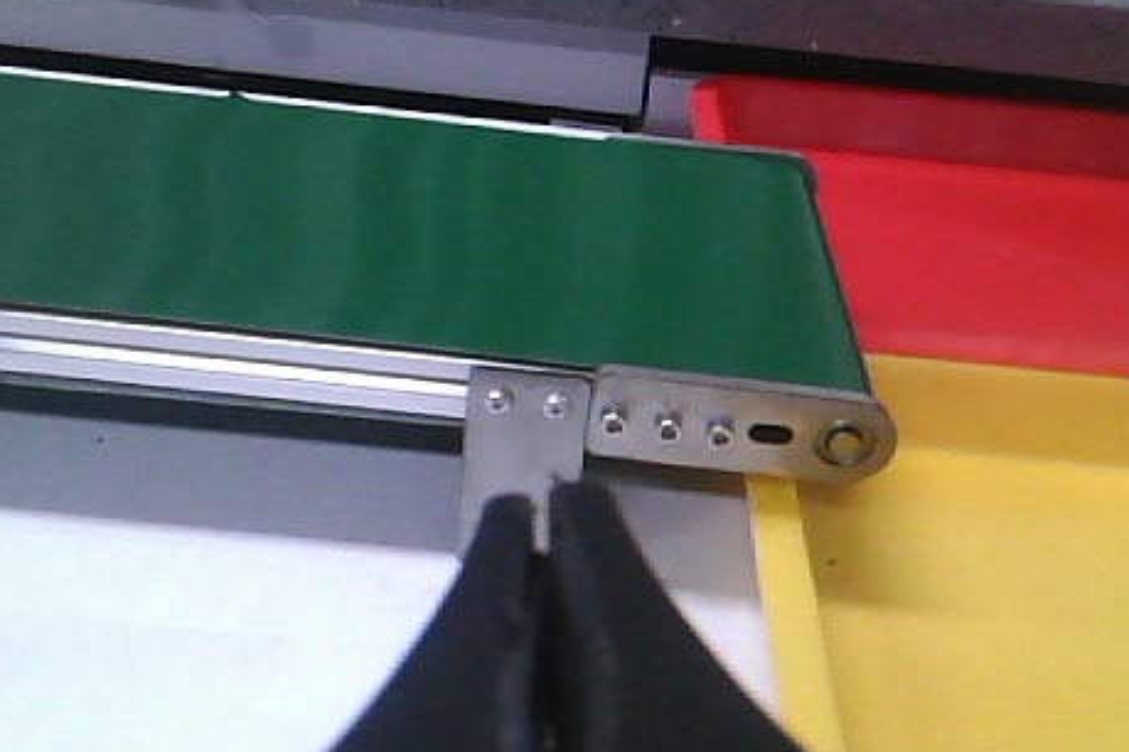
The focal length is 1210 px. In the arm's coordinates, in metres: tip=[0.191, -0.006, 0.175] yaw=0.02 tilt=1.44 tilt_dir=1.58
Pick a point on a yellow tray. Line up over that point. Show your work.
Yellow tray: at (1088, 630)
Going straight down, the gripper lands: below the image
Gap right in the image ≈ 0.162 m
Gap up in the image ≈ 0.171 m
Image right, in the arm's axes = (cos(yaw), sin(yaw)) = (cos(0.02), sin(0.02)) = (1.000, 0.020)
Image up, in the arm's axes = (-sin(yaw), cos(yaw)) = (-0.020, 1.000)
Move = gap right × image right + gap up × image up = 0.162 × (1.000, 0.020) + 0.171 × (-0.020, 1.000) = (0.159, 0.174) m
New position = tip + move = (0.191, -0.006) + (0.159, 0.174) = (0.350, 0.168) m
Length of the move = √(0.159² + 0.174²) = 0.236 m
Already lined up (within 0.02 m)? 0.236 ≥ 0.02, so no
